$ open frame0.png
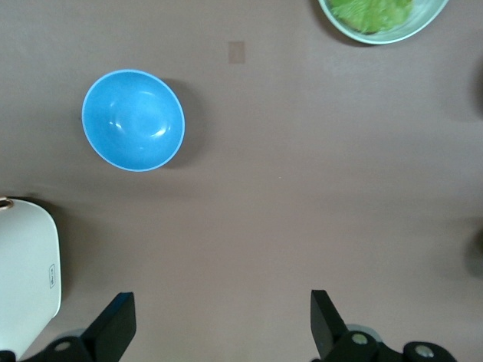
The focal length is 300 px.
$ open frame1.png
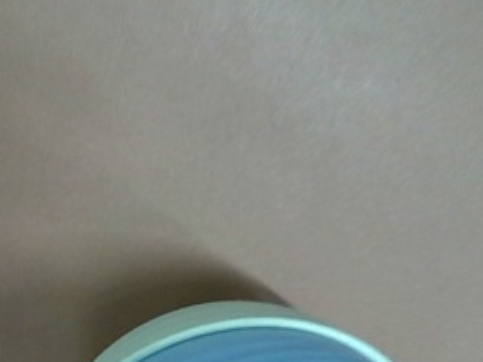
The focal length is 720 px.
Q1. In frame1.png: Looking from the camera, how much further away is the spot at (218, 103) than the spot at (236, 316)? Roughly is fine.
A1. Around 3 cm deeper.

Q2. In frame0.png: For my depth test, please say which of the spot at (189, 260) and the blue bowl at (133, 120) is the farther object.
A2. The farther one is the spot at (189, 260).

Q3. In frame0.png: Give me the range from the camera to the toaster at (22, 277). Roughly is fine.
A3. About 40 cm.

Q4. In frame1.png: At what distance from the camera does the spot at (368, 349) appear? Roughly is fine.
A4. The spot at (368, 349) sits about 22 cm away.

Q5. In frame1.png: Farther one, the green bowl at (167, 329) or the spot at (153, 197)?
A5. Farther: the spot at (153, 197)

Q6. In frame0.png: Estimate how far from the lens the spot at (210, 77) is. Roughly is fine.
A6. Around 44 cm.

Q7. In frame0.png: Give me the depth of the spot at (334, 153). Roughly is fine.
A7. It's about 48 cm away.

